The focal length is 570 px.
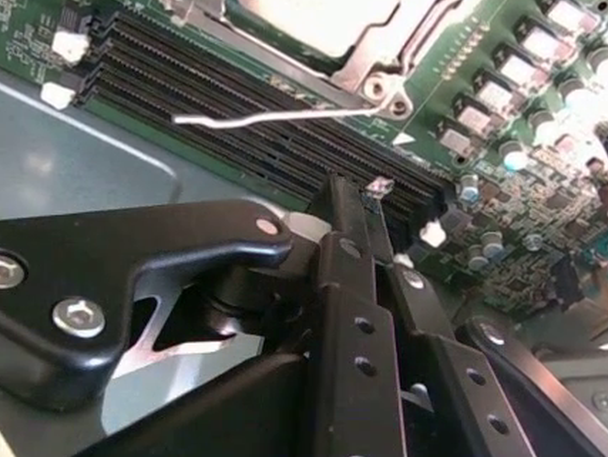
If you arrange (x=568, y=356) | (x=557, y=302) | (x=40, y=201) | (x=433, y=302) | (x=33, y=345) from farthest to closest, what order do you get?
(x=557, y=302) → (x=568, y=356) → (x=40, y=201) → (x=433, y=302) → (x=33, y=345)

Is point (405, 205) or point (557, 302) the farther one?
point (557, 302)

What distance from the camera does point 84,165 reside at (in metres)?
0.201

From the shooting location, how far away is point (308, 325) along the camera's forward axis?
9.5cm

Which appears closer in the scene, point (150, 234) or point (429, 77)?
point (150, 234)

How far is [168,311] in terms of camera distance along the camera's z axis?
0.328 ft

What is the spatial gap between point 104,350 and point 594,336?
0.212 meters

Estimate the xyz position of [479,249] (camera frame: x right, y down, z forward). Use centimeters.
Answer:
(7.3, 0.9, 23.6)

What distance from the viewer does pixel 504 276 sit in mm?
249

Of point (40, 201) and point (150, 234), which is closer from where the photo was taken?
point (150, 234)

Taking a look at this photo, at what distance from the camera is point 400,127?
205mm

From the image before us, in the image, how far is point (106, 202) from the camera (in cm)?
19.5

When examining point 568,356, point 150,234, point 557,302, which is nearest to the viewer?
point 150,234

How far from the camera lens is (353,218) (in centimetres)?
13.6

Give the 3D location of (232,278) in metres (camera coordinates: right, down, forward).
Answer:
(-0.013, 0.009, 0.105)

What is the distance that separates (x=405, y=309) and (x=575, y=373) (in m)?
0.124

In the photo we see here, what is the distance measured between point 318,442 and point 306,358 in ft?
0.074

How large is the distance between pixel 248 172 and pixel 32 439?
0.547 feet

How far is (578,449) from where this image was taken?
93mm

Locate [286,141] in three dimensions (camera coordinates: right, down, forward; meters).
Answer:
(-0.006, -0.032, 0.212)

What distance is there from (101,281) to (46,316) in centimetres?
1.1

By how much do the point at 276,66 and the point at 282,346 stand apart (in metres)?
0.118

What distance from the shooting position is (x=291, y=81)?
198mm
